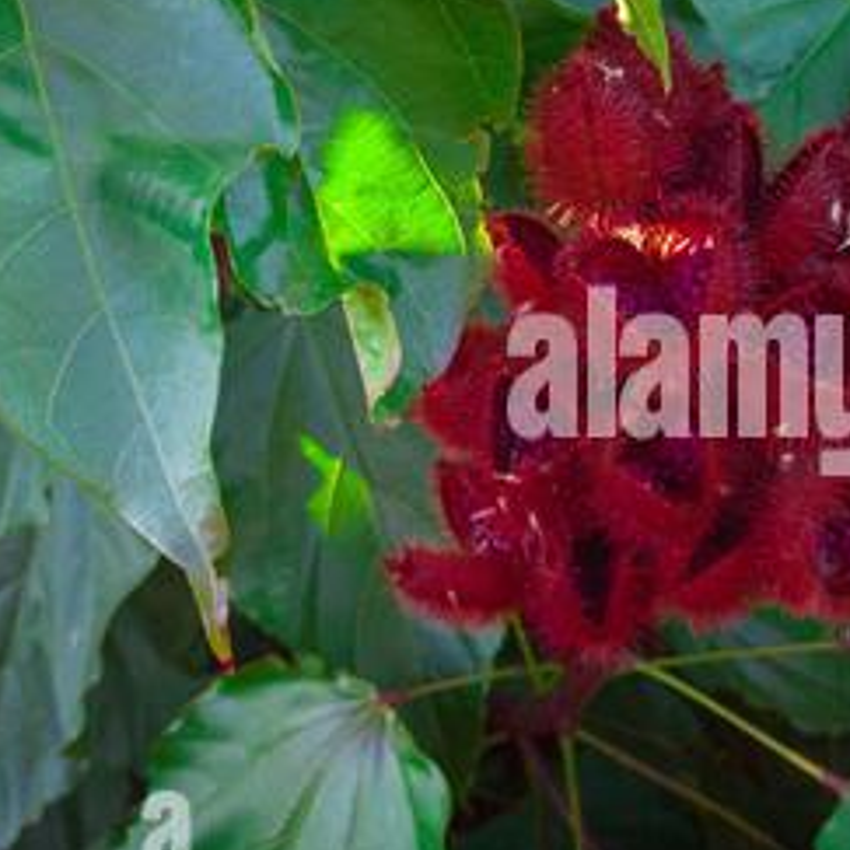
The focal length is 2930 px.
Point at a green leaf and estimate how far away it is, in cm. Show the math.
Pixel: (334, 522)
Opposite edges: (246, 316), (456, 778)
Apparent size = sqrt((456 - 246)^2 + (778 - 316)^2) = 507 px
Actual size ≈ 11.5 cm
Depth = focal length * actual size / apparent size = 2930 * 11.5 / 507 = 66.5 cm
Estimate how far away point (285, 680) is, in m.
0.633
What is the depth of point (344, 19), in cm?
49.6
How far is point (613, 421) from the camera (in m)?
0.527
